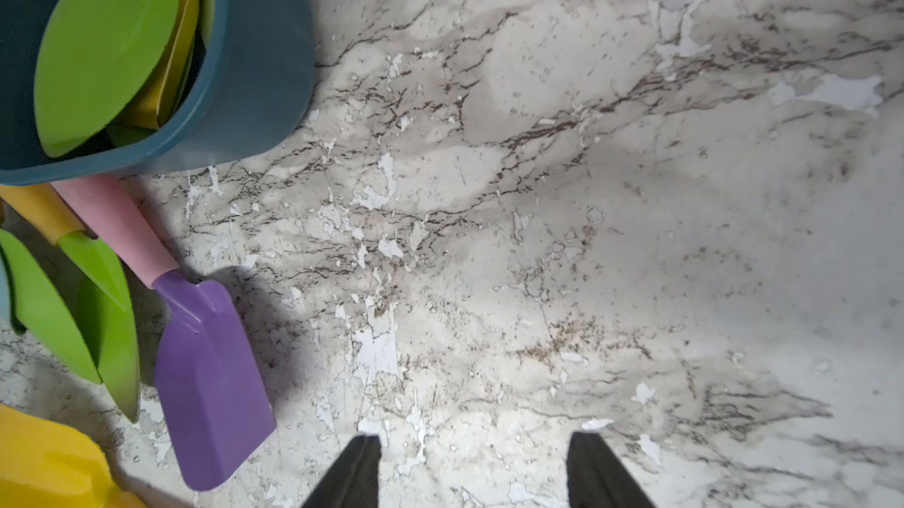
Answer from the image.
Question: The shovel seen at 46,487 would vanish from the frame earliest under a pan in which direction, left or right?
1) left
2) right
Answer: 2

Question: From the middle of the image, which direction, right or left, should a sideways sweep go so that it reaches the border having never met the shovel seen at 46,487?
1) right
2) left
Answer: 1

